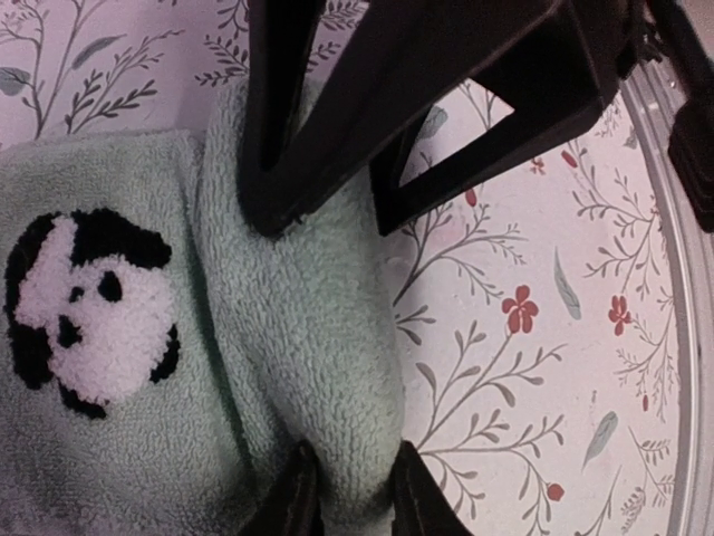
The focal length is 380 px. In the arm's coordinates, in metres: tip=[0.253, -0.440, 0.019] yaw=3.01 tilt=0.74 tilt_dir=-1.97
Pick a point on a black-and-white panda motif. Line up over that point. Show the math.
Black-and-white panda motif: at (87, 287)
Spot straight below the gripper: (355, 455)
Gap right in the picture ≈ -0.077 m
Gap up in the picture ≈ 0.041 m
Picture right, in the arm's axes = (cos(yaw), sin(yaw)) = (cos(3.01), sin(3.01)) = (-0.991, 0.131)
Picture up, in the arm's axes = (-sin(yaw), cos(yaw)) = (-0.131, -0.991)
Move = gap right × picture right + gap up × picture up = -0.077 × (-0.991, 0.131) + 0.041 × (-0.131, -0.991) = (0.071, -0.051) m
New position = tip + move = (0.253, -0.440) + (0.071, -0.051) = (0.324, -0.491) m
Distance to move = √(0.071² + (-0.051)²) = 0.087 m
Lined up before the move (within 0.02 m)? 0.087 ≥ 0.02, so no
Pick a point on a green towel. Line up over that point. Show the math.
Green towel: at (180, 345)
Spot straight below the gripper: (355, 455)
Gap right in the picture ≈ -0.048 m
Gap up in the picture ≈ 0.028 m
Picture right, in the arm's axes = (cos(yaw), sin(yaw)) = (cos(3.01), sin(3.01)) = (-0.991, 0.131)
Picture up, in the arm's axes = (-sin(yaw), cos(yaw)) = (-0.131, -0.991)
Move = gap right × picture right + gap up × picture up = -0.048 × (-0.991, 0.131) + 0.028 × (-0.131, -0.991) = (0.044, -0.034) m
New position = tip + move = (0.253, -0.440) + (0.044, -0.034) = (0.297, -0.474) m
Distance to move = √(0.044² + (-0.034)²) = 0.056 m
Lined up before the move (within 0.02 m)? 0.056 ≥ 0.02, so no
